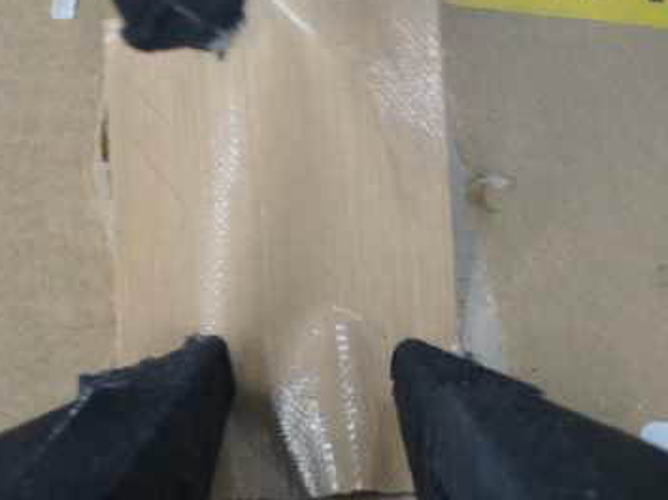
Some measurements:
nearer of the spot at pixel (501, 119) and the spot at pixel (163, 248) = spot at pixel (163, 248)
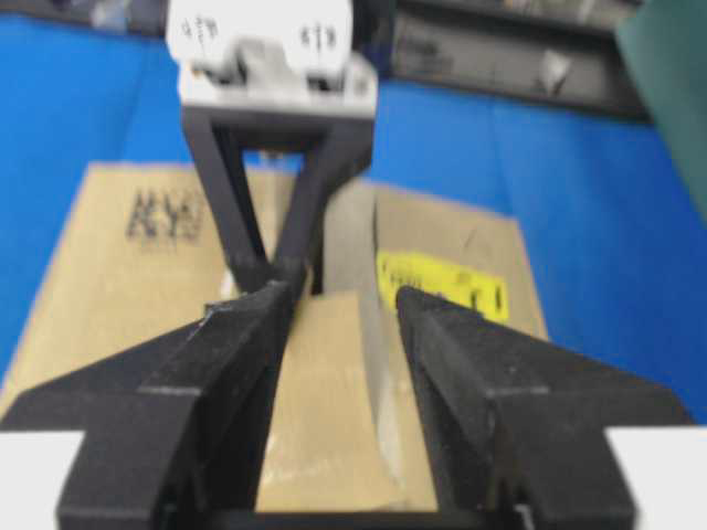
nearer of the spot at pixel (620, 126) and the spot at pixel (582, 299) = spot at pixel (582, 299)
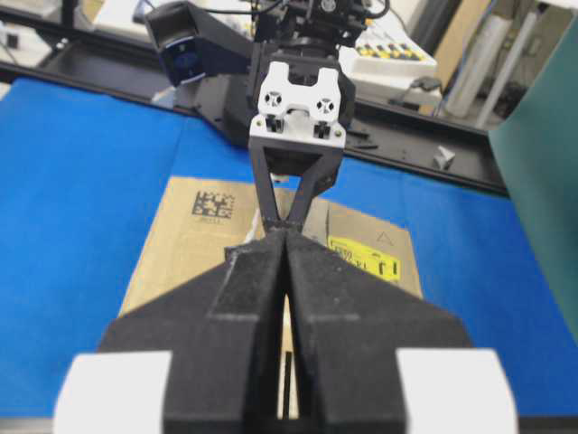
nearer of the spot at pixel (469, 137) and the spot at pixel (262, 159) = spot at pixel (262, 159)
